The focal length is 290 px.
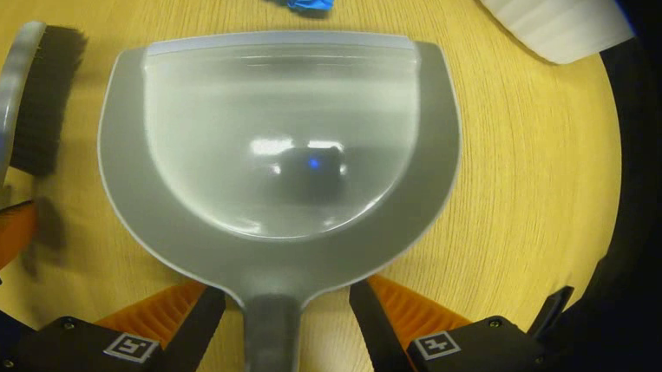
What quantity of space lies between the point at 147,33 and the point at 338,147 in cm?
16.2

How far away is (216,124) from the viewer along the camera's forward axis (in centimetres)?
14.1

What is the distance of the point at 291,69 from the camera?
0.142 meters

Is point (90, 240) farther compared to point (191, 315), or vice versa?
point (90, 240)

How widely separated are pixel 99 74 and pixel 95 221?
0.119 meters

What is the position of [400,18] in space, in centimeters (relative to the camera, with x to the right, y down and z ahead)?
(5.4, -13.3, 16.1)

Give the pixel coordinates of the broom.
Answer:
[18, 101]

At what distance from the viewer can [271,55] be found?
0.451ft

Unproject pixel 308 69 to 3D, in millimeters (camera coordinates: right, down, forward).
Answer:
(-11, -74, 143)

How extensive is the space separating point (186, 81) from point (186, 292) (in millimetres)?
133

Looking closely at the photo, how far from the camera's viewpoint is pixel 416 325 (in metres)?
0.098

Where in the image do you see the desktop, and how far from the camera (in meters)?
[521, 145], 0.179 meters

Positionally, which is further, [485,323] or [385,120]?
[385,120]

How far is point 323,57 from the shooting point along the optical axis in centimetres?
14.2

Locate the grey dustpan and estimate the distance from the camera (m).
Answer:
(278, 137), 0.147 m

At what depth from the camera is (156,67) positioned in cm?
12.9

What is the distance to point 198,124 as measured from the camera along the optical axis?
13.9 centimetres

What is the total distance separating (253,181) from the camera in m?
0.147

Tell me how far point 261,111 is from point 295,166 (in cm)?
4.0
